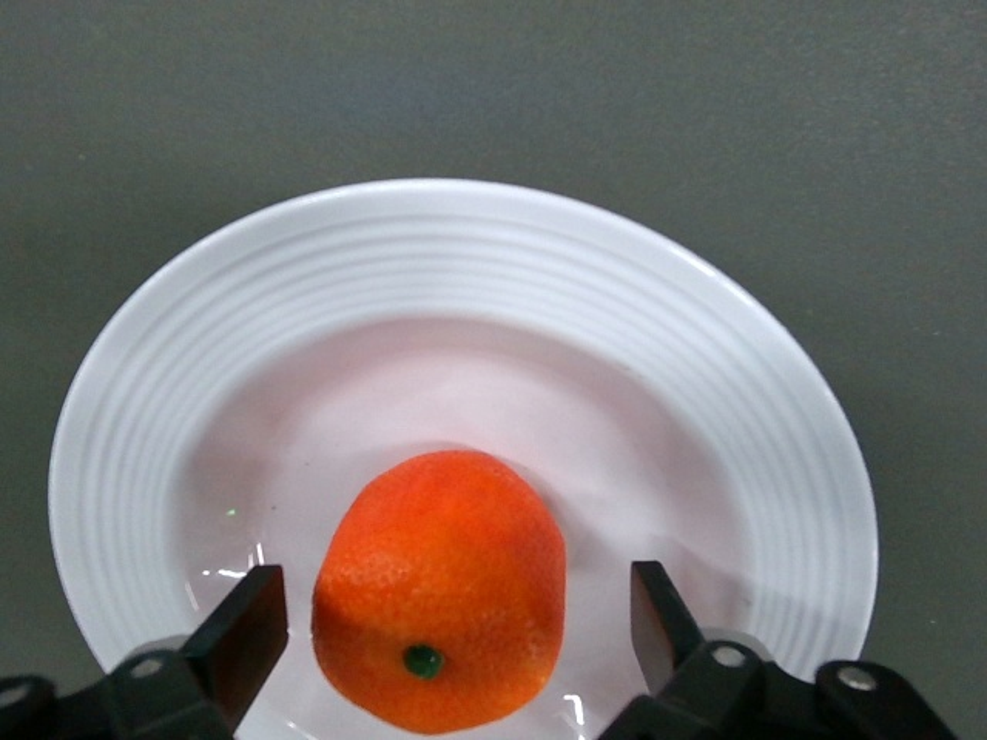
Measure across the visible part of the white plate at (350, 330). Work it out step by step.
Actual size ≈ 20.4 cm
Edge pixels: (53, 460), (861, 460)
Size in the image = 861 - 53 = 808 px
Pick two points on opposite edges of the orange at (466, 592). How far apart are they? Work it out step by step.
Actual size ≈ 5.9 cm
Edge pixels: (315, 586), (563, 597)
Size in the image = √((563 - 315)² + (597 - 586)²) = 248 px
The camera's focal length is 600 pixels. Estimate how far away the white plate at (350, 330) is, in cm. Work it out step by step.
Depth = focal length · actual size / size in the image = 600 · 20.4 / 808 = 15.1 cm
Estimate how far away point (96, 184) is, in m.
0.160
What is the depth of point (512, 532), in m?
0.141
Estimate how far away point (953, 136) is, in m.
0.140
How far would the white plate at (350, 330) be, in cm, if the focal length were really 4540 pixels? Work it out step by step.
Depth = focal length · actual size / size in the image = 4540 · 20.4 / 808 = 114.6 cm
